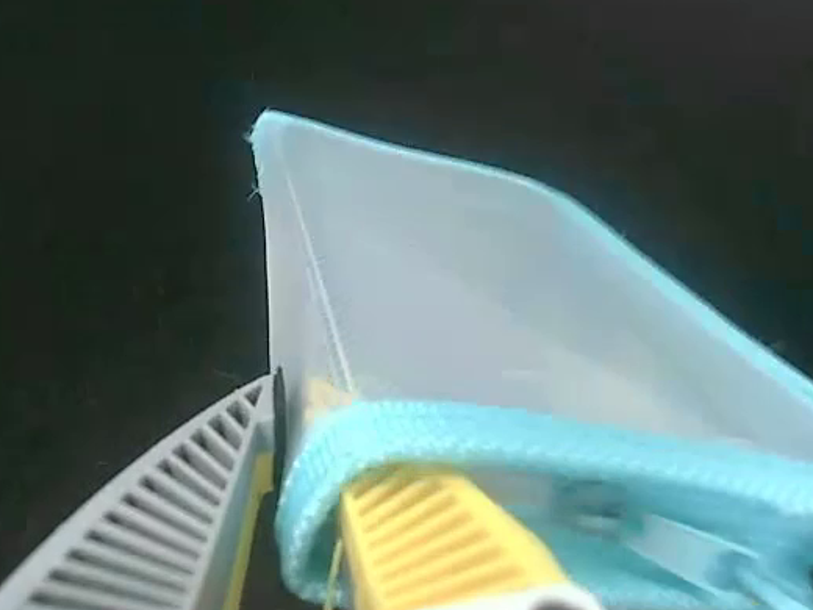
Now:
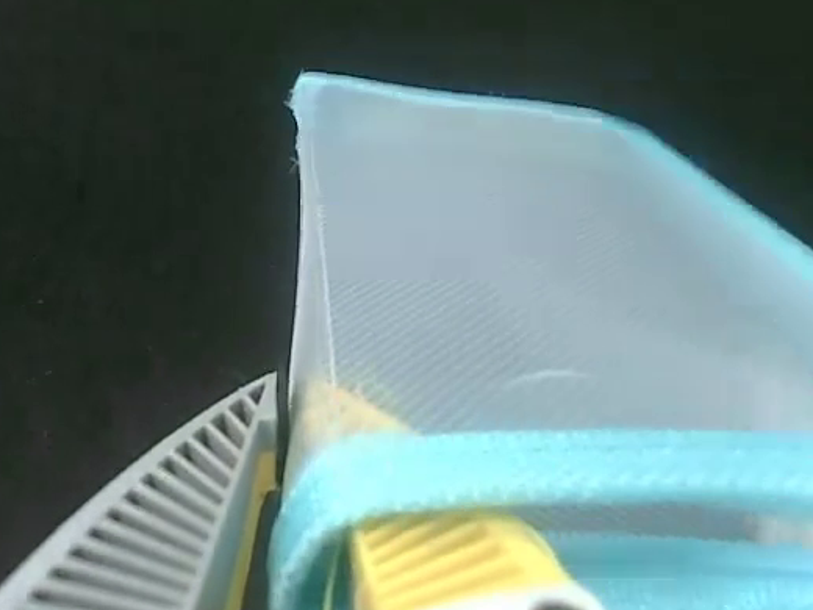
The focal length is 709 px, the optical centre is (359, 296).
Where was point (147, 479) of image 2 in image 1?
on the gripper
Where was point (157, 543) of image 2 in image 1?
on the gripper
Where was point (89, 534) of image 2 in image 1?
on the gripper
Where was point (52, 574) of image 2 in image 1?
on the gripper
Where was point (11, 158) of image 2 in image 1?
out of view
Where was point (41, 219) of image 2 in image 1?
out of view
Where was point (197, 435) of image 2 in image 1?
on the gripper
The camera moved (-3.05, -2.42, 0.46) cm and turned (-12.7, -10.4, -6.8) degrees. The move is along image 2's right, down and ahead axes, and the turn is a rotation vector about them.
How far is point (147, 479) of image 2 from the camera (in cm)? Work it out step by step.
In image 1: it moves with the camera, so can't triangulate
Estimated depth ≈ 10.3 cm
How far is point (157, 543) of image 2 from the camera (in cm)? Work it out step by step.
In image 1: it moves with the camera, so can't triangulate
Estimated depth ≈ 9.1 cm
